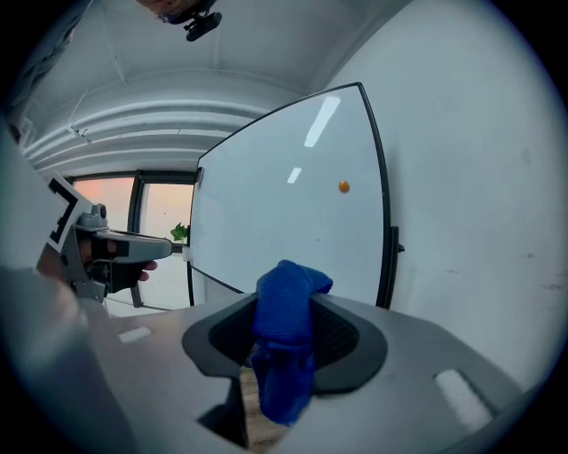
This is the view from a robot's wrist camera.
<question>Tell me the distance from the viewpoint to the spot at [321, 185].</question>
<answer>The camera is separated from the spot at [321, 185] by 16.1 in.</answer>
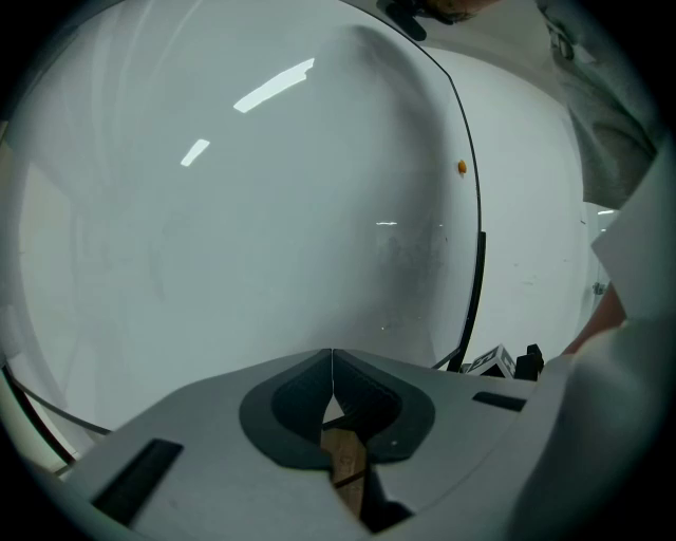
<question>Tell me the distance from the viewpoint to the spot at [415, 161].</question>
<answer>The camera is separated from the spot at [415, 161] by 7.3 in.</answer>
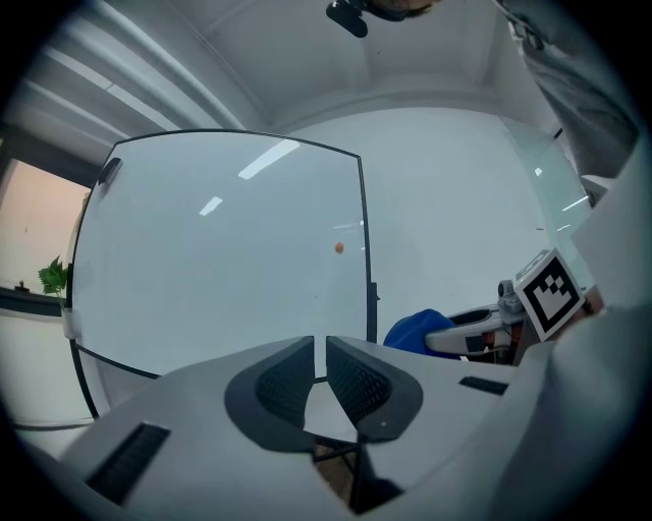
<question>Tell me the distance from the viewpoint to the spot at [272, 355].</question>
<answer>The camera is separated from the spot at [272, 355] by 2.9 in.</answer>
